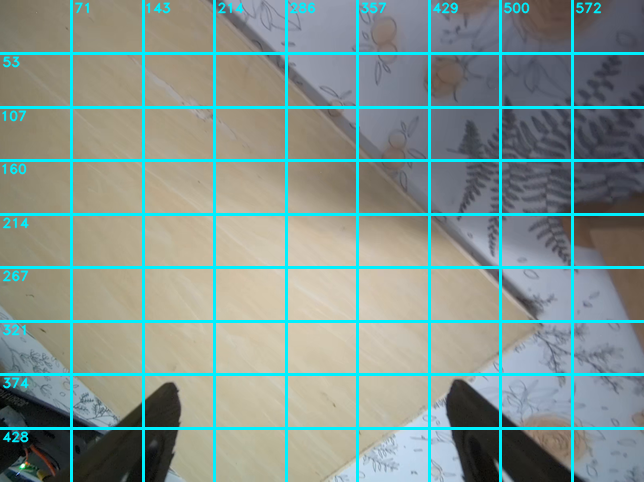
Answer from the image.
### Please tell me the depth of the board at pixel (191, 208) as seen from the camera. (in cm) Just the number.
18.1

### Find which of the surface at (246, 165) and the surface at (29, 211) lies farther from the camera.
surface at (29, 211)

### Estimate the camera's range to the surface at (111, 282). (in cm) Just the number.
20.8

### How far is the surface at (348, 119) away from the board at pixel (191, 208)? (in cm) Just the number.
11.6

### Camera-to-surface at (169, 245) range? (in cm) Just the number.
19.1

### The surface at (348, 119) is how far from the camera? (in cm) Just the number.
15.4

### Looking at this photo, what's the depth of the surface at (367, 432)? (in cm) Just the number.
19.7

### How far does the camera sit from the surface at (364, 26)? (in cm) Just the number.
14.8

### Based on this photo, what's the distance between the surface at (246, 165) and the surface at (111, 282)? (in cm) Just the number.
14.8

